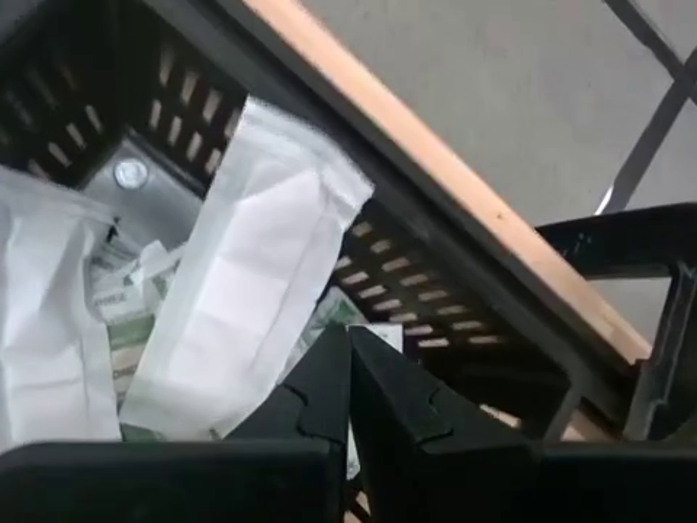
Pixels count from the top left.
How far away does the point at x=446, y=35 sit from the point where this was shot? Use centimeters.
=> 112.9
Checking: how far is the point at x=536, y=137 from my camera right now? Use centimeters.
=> 119.1
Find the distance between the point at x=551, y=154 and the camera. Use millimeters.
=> 1202
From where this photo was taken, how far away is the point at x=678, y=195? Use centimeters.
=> 134.2
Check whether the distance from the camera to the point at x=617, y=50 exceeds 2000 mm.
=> No.
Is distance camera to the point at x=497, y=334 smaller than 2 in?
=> No.
